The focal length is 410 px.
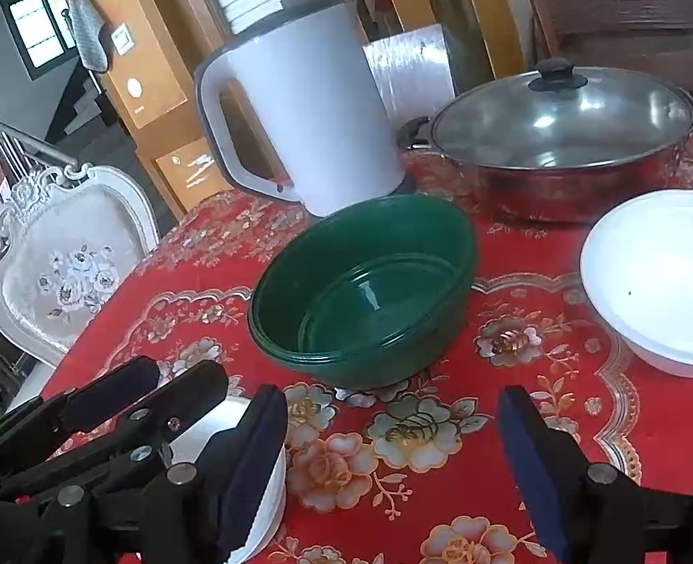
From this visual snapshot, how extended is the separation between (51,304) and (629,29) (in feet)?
4.537

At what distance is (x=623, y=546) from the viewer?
0.046 metres

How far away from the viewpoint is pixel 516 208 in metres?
0.324

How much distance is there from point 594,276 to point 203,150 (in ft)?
3.821

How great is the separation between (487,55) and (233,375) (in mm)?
887

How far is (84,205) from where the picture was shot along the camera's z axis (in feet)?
2.623

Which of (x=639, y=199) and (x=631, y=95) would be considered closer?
(x=639, y=199)

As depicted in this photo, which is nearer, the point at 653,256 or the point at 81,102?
the point at 653,256

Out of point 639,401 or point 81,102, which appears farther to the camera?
point 81,102

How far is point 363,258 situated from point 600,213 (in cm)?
20.9

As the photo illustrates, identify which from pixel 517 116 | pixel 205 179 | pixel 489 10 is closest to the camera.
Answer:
pixel 517 116

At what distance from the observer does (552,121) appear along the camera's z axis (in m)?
0.389

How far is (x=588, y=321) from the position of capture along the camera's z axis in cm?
24.4

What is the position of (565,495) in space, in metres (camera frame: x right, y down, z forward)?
(0.041, 0.041, 0.063)

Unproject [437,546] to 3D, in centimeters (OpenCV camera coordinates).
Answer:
(4.4, 13.9, 18.2)

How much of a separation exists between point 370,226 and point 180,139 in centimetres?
103.5

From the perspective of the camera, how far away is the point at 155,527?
0.193 feet

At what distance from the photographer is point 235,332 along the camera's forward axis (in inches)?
15.83

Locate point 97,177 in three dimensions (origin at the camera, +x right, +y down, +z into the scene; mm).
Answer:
(-577, -236, 801)

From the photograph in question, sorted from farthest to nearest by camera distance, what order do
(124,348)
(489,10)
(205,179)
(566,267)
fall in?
1. (205,179)
2. (489,10)
3. (124,348)
4. (566,267)

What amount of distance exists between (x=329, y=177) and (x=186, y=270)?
275mm

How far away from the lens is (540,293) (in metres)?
0.281

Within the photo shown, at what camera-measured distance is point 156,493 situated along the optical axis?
6.8cm
